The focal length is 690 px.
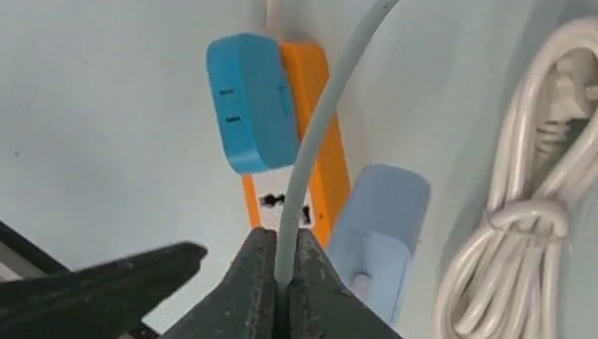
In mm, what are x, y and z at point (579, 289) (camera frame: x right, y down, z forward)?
(133, 57, 330)

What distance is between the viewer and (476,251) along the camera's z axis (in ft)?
1.059

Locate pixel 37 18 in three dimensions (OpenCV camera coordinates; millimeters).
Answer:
(-187, -108, 489)

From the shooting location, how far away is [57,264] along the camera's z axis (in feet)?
1.715

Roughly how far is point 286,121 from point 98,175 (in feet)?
0.641

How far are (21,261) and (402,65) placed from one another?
1.162 feet

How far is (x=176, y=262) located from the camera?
8.22 inches

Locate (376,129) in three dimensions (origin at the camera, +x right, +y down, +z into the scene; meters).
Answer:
(0.041, -0.022, 0.370)

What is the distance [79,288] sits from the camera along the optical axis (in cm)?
19.5

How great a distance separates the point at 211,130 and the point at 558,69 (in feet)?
0.700

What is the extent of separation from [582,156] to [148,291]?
0.189 metres

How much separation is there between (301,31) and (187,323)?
307 millimetres

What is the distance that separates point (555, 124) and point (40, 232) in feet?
1.265

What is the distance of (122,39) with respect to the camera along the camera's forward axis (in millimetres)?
452

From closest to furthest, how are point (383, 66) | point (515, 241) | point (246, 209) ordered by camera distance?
point (515, 241)
point (383, 66)
point (246, 209)

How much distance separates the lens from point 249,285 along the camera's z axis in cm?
10.7

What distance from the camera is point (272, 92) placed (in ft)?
1.084

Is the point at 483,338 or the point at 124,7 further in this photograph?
the point at 124,7

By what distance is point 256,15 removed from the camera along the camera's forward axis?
398mm

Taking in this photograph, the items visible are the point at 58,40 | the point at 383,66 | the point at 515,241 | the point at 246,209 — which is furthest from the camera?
the point at 58,40

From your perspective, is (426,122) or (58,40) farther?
(58,40)

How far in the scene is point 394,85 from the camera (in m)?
0.361

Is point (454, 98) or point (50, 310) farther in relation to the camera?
point (454, 98)
